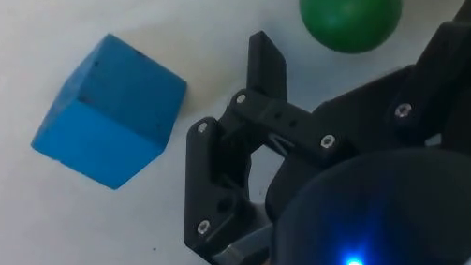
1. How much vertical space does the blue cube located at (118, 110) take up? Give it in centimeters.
5.0 centimetres
